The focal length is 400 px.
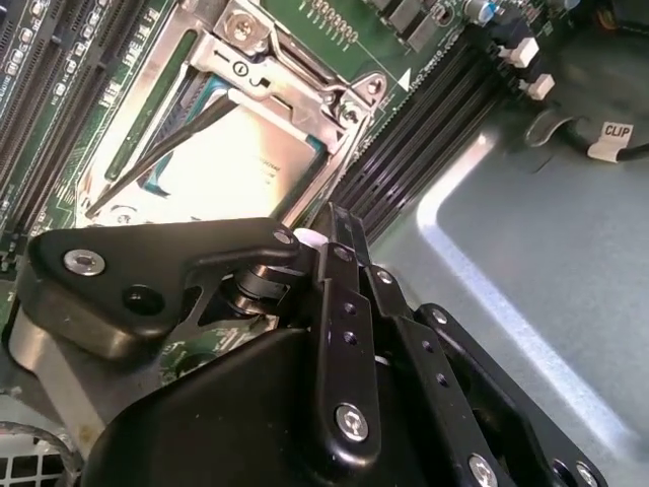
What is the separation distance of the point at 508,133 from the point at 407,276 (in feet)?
0.255

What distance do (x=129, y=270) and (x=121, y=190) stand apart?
0.202 ft

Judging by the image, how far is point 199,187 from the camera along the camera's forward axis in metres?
0.132

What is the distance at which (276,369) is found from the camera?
0.244 feet

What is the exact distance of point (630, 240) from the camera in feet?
0.442

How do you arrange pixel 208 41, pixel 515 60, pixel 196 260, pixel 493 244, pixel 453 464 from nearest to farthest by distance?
pixel 453 464 → pixel 196 260 → pixel 208 41 → pixel 515 60 → pixel 493 244

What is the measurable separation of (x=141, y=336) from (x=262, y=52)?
0.085m

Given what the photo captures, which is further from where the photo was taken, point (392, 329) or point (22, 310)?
point (392, 329)

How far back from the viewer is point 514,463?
0.081 m

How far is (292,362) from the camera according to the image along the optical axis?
7.8 cm

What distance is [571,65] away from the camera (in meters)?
0.160

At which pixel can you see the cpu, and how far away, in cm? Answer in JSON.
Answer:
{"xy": [238, 167], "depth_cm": 13.3}

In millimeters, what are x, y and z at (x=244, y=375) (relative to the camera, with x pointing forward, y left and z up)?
(70, 14, -23)

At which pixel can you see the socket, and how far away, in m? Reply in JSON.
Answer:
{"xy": [266, 49], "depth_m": 0.113}

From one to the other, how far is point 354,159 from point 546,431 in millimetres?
111

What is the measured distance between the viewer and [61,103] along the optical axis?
106mm

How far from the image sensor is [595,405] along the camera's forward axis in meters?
0.128

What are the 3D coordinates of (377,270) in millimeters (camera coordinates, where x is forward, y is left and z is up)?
(124, -17, -8)

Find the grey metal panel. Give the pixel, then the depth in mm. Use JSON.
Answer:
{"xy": [507, 294], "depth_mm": 157}

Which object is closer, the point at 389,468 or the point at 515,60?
the point at 389,468
